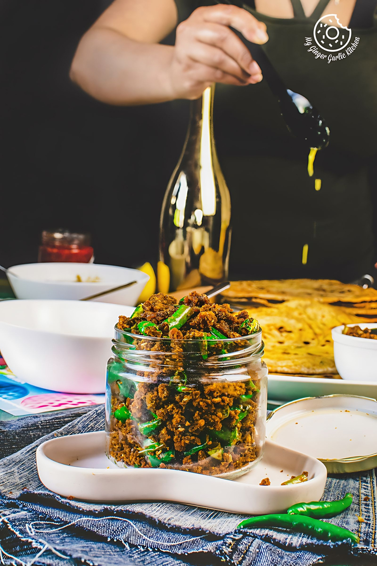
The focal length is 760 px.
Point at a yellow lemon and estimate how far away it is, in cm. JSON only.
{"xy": [149, 283], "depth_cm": 80.3}
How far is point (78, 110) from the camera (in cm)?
80.3
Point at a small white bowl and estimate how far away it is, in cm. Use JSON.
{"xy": [69, 285], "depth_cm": 73.4}
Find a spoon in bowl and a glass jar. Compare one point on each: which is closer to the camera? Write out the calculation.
Spoon in bowl: pixel (109, 291), depth: about 74.3 cm
Glass jar: pixel (187, 403), depth: about 43.8 cm
Comparison: 43.8 < 74.3
Answer: glass jar
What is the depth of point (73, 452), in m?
0.465
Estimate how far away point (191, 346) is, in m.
0.440
